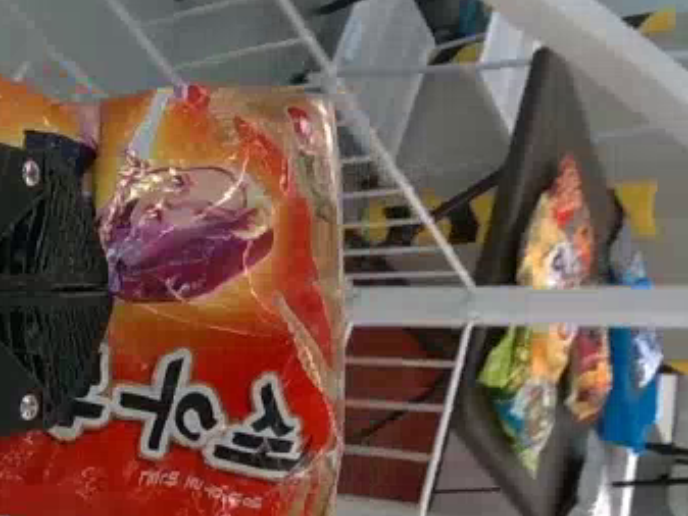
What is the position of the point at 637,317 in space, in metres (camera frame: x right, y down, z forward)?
(0.141, 0.029, 0.379)

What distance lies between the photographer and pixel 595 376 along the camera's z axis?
4.500 ft

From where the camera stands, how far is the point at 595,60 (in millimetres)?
262

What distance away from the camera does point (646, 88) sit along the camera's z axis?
0.267 m

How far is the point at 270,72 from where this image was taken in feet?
6.827

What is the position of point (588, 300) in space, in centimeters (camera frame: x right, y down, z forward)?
(12.0, 2.1, 39.1)

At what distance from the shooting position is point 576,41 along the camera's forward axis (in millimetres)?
257

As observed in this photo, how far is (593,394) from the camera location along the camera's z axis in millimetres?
1383

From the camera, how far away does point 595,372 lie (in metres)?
1.370

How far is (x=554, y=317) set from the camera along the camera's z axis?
40.0cm

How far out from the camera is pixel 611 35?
0.256m
